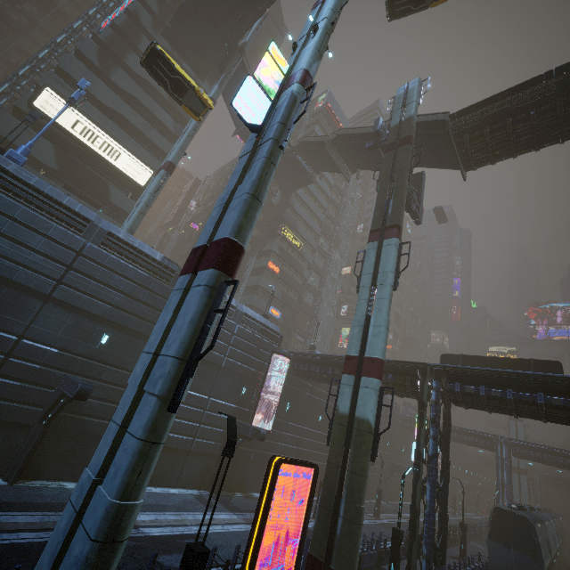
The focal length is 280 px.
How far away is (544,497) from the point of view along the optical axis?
75500 mm

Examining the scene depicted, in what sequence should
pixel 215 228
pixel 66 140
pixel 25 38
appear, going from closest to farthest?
pixel 215 228, pixel 66 140, pixel 25 38

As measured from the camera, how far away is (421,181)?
27688 millimetres

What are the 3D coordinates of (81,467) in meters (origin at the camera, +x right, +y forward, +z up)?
(-11.19, 15.66, -10.01)

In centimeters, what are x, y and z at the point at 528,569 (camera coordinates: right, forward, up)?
(1528, 1788, -1785)

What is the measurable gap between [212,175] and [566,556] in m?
94.7

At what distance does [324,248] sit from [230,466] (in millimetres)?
42544

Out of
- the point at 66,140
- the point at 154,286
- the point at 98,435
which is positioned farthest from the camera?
the point at 66,140

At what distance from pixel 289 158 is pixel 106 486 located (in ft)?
135

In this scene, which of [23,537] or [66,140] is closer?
[23,537]

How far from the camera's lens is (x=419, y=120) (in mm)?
24859

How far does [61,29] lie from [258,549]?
7746 cm

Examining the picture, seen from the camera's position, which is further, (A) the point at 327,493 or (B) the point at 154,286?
(B) the point at 154,286

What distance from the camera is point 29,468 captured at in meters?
14.2

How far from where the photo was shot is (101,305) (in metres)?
16.9

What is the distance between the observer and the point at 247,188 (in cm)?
929

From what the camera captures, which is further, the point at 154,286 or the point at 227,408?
the point at 227,408

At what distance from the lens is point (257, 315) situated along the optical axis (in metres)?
26.9

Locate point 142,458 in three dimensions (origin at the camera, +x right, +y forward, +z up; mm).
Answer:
(-3078, 6137, -3730)

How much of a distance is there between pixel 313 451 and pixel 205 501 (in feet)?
46.2

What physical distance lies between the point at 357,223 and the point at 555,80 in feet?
174

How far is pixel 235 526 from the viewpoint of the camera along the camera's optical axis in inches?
634

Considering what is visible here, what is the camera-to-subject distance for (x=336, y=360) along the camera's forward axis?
26.3 metres
